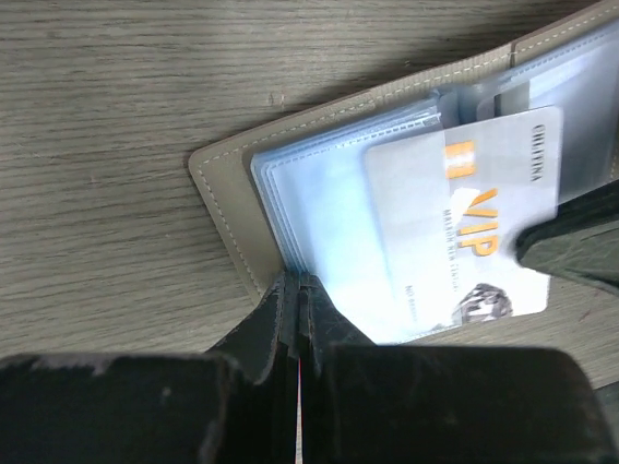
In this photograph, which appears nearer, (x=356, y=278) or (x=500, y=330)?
(x=356, y=278)

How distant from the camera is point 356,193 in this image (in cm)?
13.1

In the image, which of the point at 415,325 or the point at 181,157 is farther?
the point at 415,325

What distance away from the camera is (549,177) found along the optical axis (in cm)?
12.9

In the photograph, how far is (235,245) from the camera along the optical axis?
0.458 feet

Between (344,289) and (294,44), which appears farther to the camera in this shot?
(344,289)

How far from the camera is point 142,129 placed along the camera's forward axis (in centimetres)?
11.7

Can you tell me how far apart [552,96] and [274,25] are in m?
0.09

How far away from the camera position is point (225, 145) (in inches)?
4.95

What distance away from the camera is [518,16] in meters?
0.14

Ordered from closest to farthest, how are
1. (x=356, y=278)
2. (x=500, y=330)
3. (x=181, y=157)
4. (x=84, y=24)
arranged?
(x=84, y=24) → (x=181, y=157) → (x=356, y=278) → (x=500, y=330)

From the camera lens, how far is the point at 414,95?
129 mm

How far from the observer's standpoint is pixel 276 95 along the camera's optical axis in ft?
0.42

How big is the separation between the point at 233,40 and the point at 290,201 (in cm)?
4.8

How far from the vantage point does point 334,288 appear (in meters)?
0.15

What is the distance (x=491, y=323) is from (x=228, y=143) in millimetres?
159

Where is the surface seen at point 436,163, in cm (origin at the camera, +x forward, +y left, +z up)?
(12.7, -3.7, 2.0)

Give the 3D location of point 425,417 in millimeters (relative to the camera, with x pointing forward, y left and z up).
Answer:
(31, -8, -13)

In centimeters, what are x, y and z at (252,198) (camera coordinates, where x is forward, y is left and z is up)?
(13.2, 1.8, 1.0)

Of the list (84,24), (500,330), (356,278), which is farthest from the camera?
(500,330)

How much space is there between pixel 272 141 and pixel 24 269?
0.08 m

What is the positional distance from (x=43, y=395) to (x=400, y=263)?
0.12m

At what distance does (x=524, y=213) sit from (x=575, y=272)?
2.6cm
